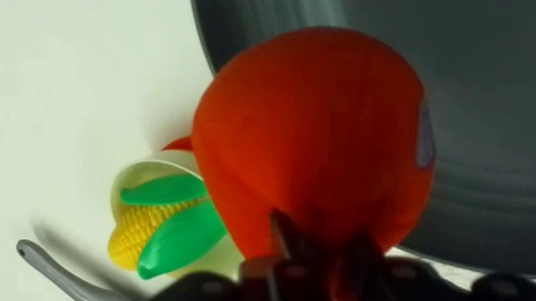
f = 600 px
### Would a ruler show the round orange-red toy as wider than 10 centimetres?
Nope

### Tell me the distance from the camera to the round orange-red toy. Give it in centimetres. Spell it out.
Fifteen centimetres

